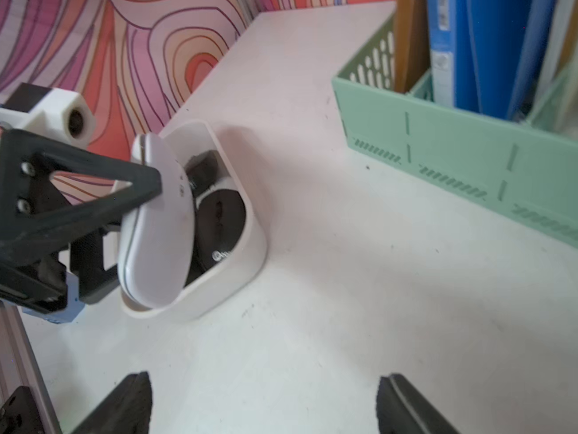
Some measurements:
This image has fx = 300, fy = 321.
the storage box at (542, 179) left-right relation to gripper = right
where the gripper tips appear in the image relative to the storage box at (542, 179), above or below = below
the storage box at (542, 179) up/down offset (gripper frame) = 0.023 metres up
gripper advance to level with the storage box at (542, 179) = 0.130 metres
